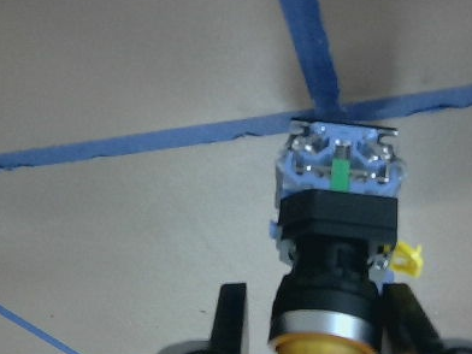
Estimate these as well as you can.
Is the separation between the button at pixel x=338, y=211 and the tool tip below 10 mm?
no
